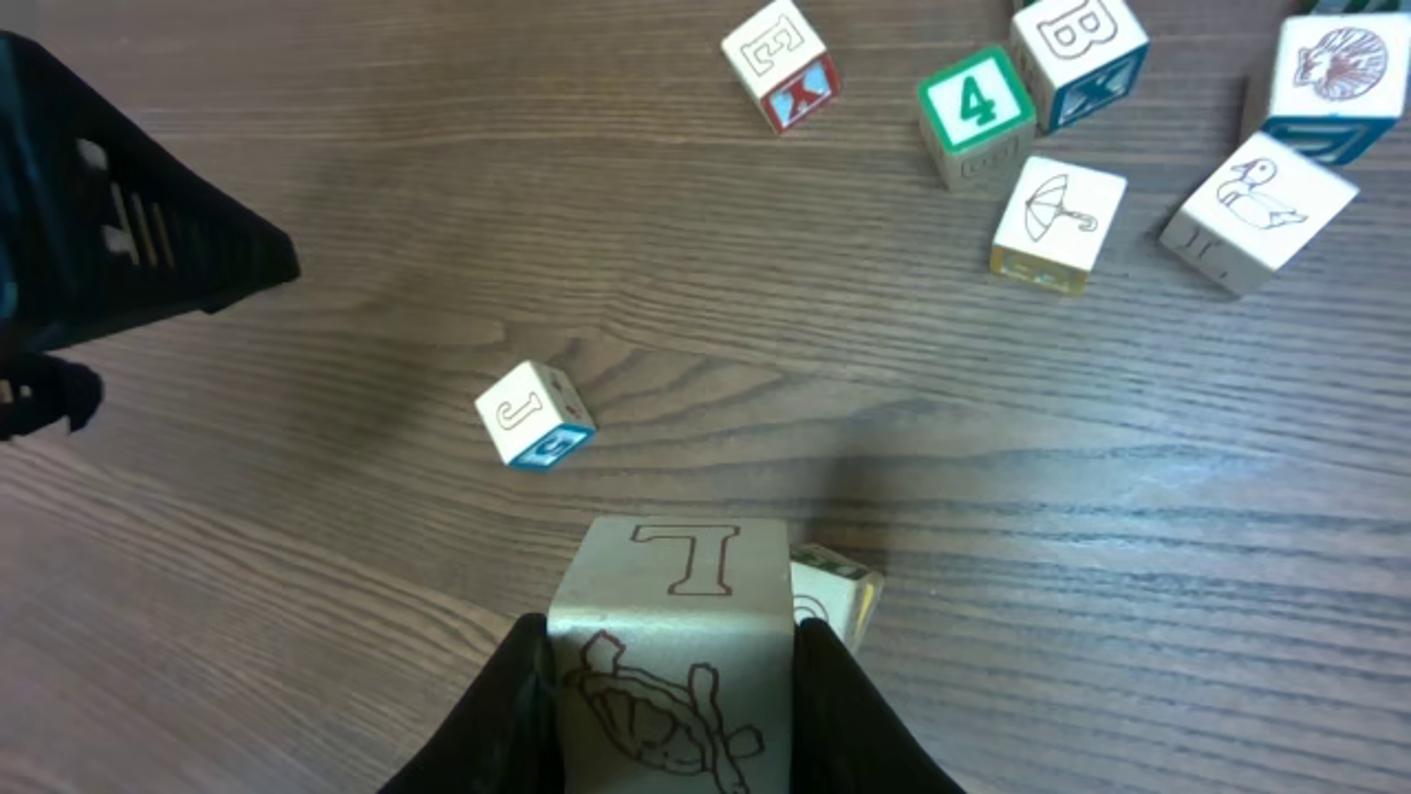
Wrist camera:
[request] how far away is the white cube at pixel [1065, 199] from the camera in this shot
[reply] approximately 0.216 metres
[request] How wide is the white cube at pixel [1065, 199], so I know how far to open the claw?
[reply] approximately 0.029 metres
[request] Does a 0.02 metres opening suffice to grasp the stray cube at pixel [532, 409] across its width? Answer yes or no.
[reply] no
